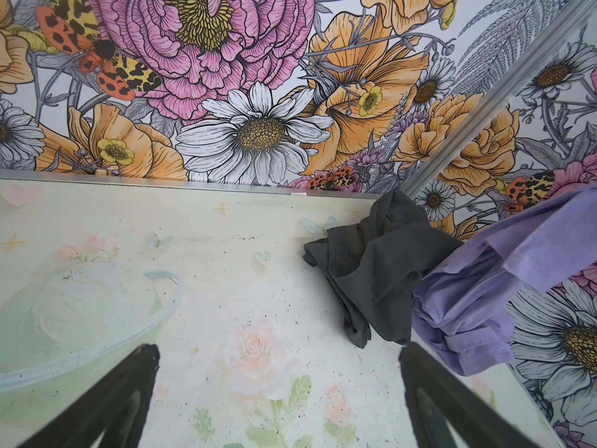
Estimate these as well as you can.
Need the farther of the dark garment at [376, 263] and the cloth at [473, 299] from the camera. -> the dark garment
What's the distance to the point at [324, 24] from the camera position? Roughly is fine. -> 17 inches
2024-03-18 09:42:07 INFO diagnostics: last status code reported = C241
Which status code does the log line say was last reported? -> The last reported status code was C241.
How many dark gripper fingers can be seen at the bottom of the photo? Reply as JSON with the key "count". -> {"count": 2}
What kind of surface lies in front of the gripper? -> It is a pale surface with a faded floral print, bordered by boldly flowered panels.
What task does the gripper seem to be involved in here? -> It seems to be handling or sorting pieces of cloth.
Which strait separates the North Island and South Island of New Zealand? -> Cook Strait
